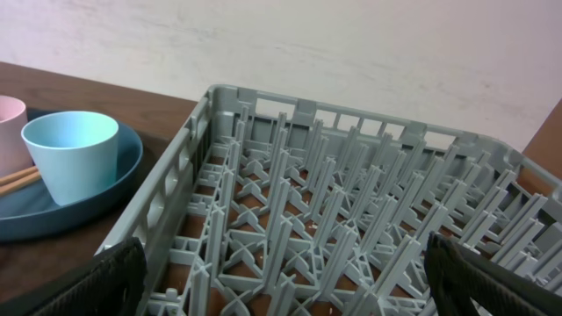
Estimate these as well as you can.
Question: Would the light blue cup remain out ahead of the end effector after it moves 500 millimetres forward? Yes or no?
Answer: no

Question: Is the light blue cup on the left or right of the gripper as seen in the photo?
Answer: left

